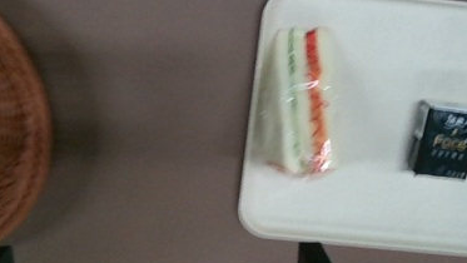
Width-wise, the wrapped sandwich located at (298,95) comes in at 3 in.
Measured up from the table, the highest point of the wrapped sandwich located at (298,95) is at 1 in.
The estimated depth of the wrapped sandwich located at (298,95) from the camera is 19 in.
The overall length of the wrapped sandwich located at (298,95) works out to 6 in.
